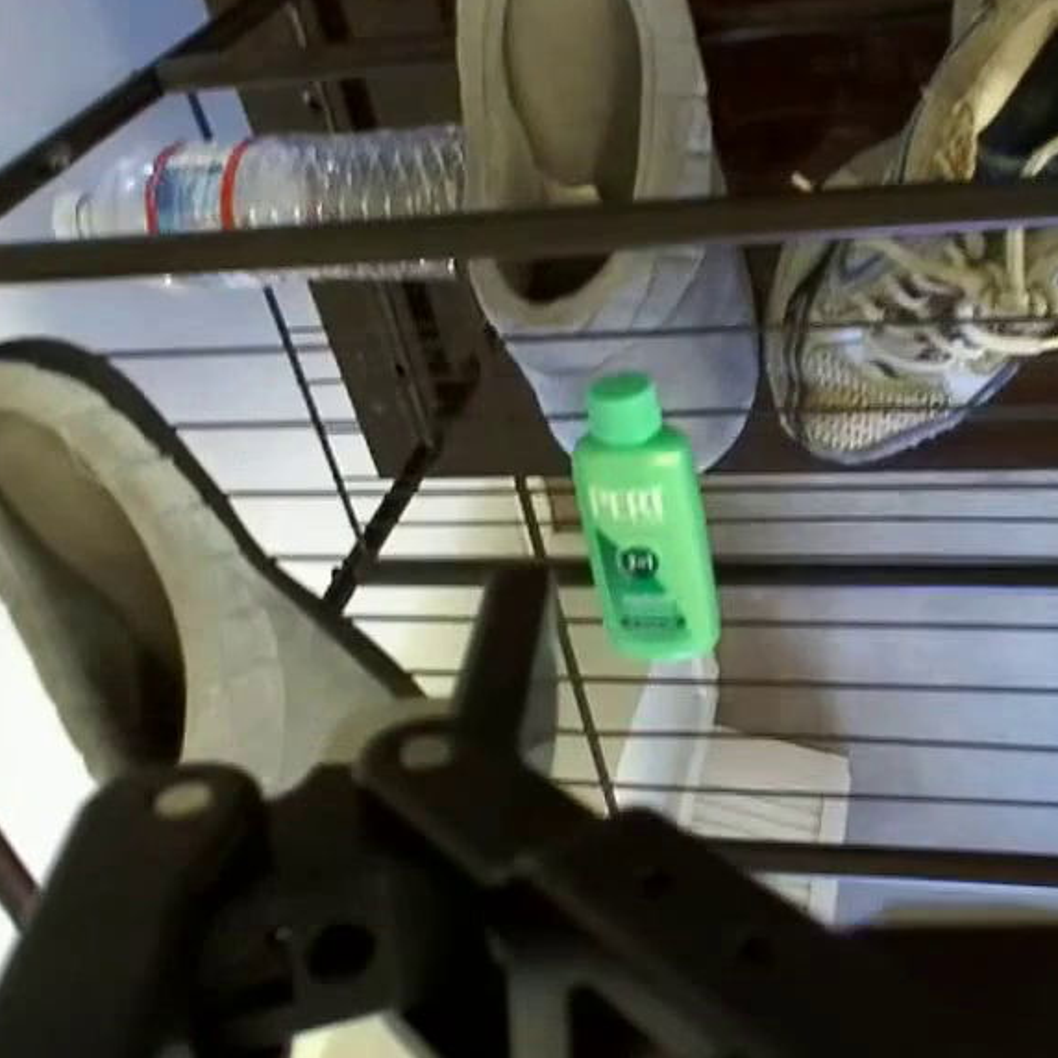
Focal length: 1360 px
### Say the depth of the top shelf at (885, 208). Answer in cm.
36.7 cm.

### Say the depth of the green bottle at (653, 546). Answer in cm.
42.7 cm.

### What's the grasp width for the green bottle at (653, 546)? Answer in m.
0.039 m.

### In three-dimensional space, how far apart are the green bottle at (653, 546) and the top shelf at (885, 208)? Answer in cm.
13.0 cm.

